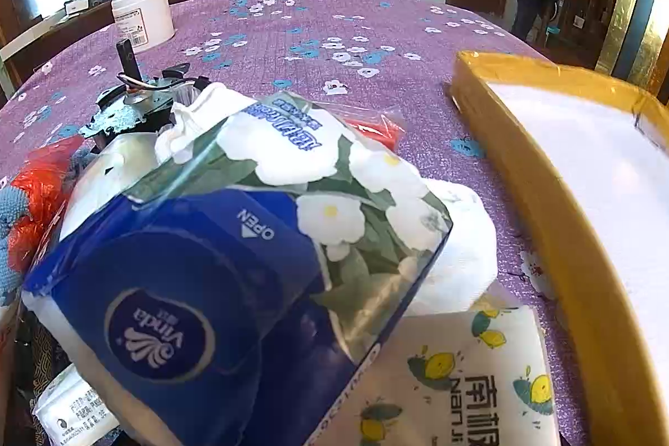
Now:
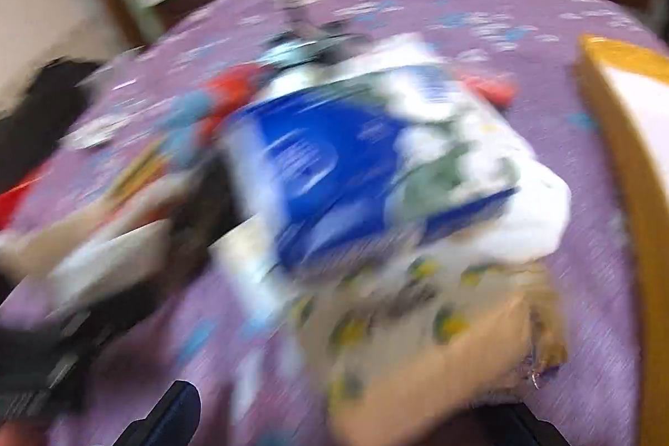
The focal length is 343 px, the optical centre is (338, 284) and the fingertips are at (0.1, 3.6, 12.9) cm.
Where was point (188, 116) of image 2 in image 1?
[2, 224]
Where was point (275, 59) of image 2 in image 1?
[102, 126]
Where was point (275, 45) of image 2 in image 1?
[105, 106]
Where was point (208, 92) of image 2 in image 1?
[23, 189]
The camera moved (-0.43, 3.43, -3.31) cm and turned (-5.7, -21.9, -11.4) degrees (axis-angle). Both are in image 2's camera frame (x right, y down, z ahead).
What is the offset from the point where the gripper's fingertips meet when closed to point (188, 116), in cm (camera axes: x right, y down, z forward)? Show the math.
Same point in image 1: (2, 224)
Lens distortion: large, but it mostly cancels out here
Without the rotation = (2, 224) rotated by (5.7, 21.9, 11.4) degrees = (207, 164)
Parallax in y = 164 − 116 = 48 px
Pixels from centre = 164 − 284 = -120 px
Depth = (focal length × move down − pixels from centre × move ahead) / parallax = (343 × 3.43 − (-120) × (-3.31)) / 48 = (1176.49 − 397.2) / 48 = 779.29 / 48 = 16.2 cm
Right of the camera ≈ -8.4 cm
Down from the camera ≈ -9.4 cm
Offset = (right, down, depth) − fingertips = (-8.4, -9.4, 16.2) − (0.1, 3.6, 12.9) = (-8.5, -13.0, 3.3) cm
If I closed now, would that point be between the fingertips? no
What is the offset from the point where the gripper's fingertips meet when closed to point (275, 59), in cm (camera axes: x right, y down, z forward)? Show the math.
Same point in image 1: (102, 126)
Lens distortion: too large to triangulate
Depth by eye ≈ 18.0 cm
Right of the camera ≈ -4.0 cm
Down from the camera ≈ -14.2 cm
Offset = (right, down, depth) − fingertips = (-4.0, -14.2, 18.0) − (0.1, 3.6, 12.9) = (-4.1, -17.8, 5.1) cm
If I closed now, would that point be between the fingertips? no
